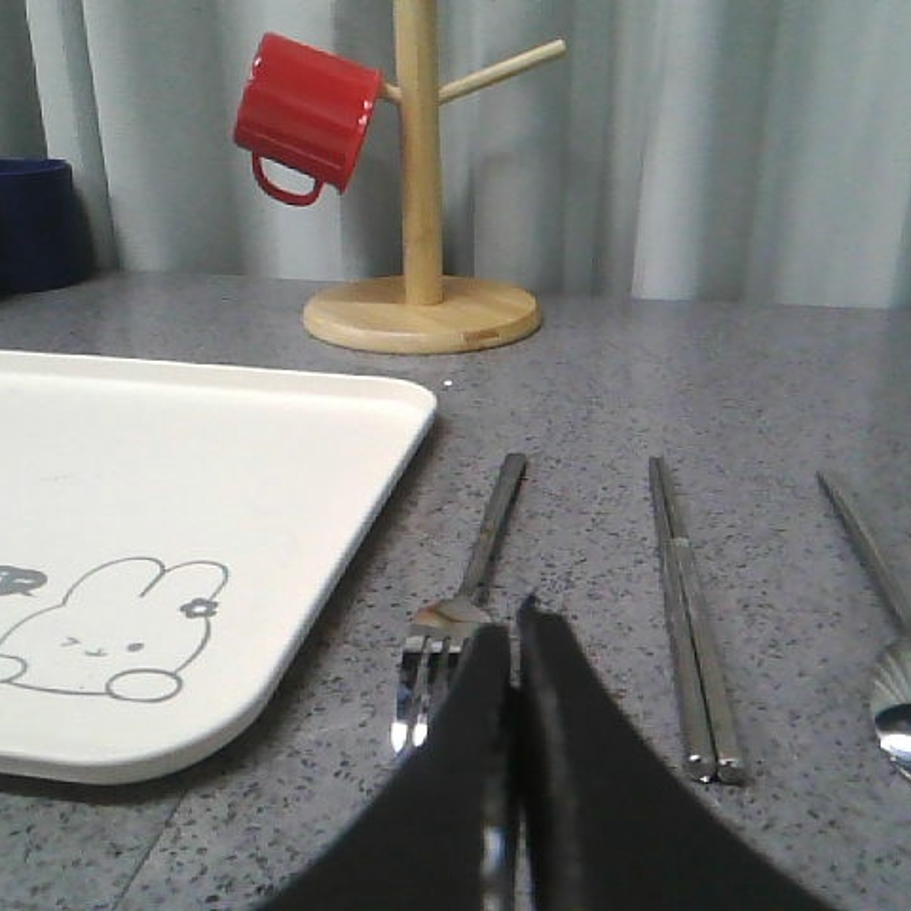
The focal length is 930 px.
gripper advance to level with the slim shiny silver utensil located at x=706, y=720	10.8 cm.
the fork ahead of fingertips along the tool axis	12.9 cm.
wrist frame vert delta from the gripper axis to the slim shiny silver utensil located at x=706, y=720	8.7 cm down.
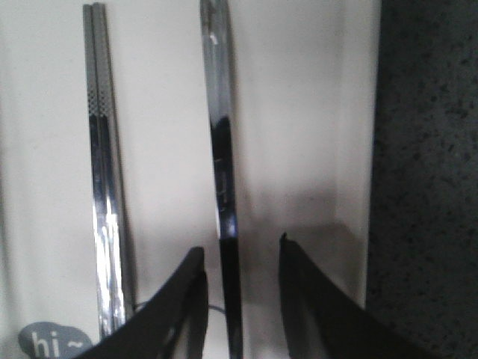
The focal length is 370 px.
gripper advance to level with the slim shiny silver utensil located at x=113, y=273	1.9 cm.
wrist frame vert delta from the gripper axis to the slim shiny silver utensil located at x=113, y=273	1.4 cm down.
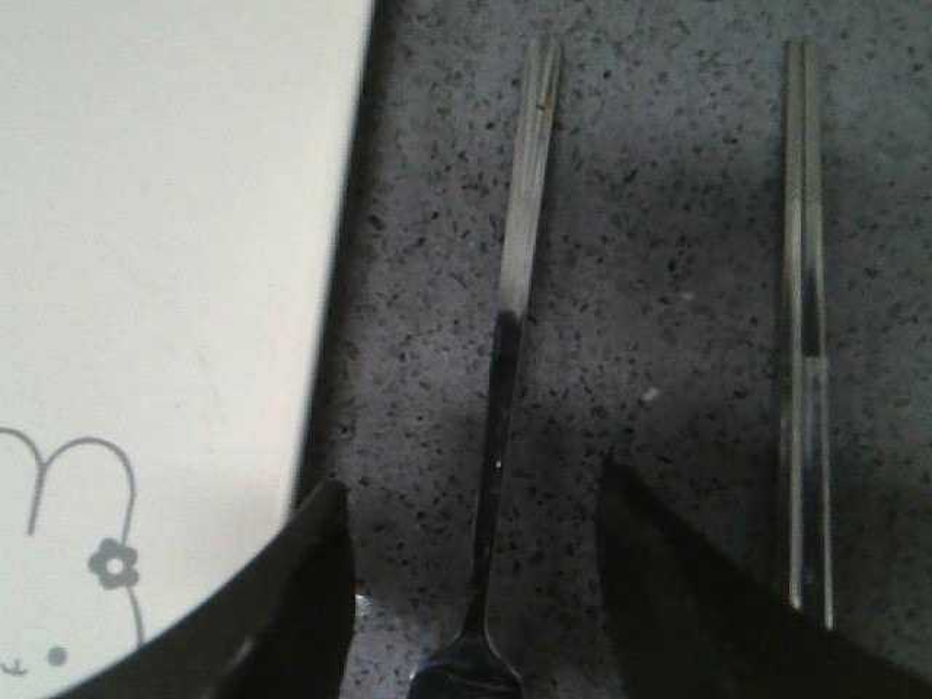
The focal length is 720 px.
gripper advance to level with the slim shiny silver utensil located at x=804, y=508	3.7 cm.
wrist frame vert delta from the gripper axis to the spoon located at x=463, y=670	4.4 cm down.
